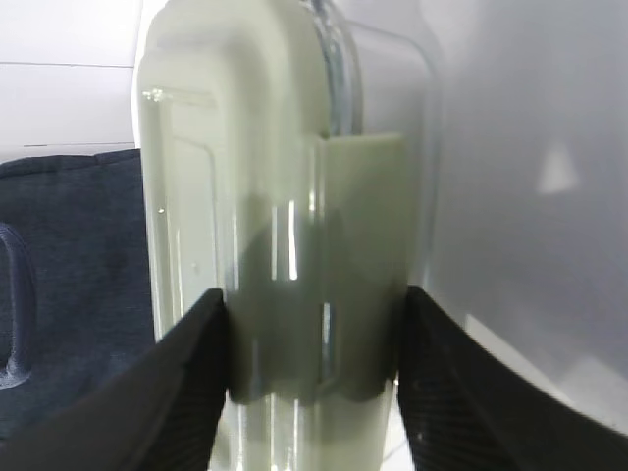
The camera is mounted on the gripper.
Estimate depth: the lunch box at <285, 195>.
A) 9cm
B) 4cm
A)
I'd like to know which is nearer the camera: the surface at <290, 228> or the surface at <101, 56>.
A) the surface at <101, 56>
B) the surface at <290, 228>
B)
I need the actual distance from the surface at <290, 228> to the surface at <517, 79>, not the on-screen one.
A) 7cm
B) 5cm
A)
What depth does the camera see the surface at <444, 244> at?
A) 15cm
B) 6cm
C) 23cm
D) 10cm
A)
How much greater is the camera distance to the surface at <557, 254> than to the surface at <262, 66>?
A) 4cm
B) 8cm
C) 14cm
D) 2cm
D)
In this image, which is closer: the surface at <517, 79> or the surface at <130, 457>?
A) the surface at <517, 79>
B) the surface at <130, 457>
B)
